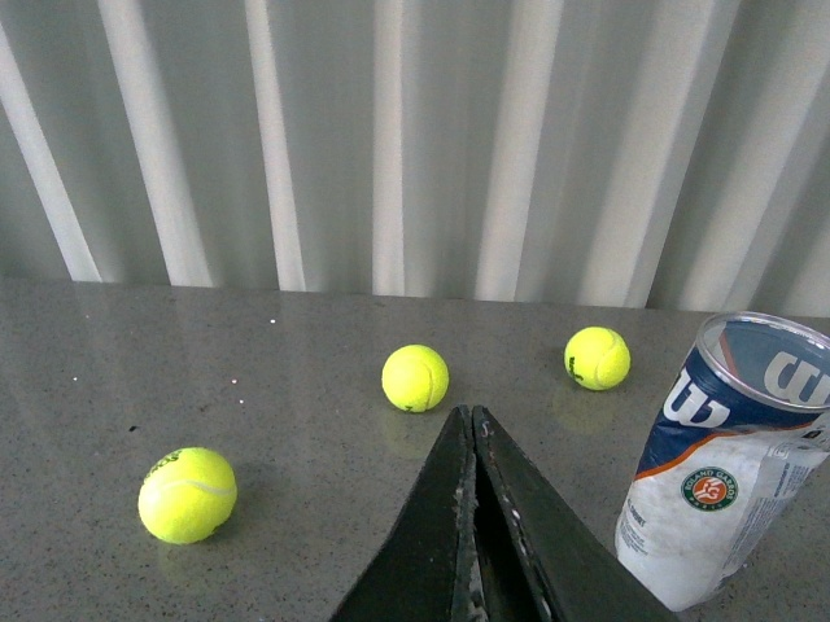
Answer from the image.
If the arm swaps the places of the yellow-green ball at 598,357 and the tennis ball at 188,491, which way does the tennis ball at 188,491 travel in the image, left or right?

right

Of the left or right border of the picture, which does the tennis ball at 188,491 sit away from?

right

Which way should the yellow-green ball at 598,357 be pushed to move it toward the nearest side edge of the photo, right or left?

right

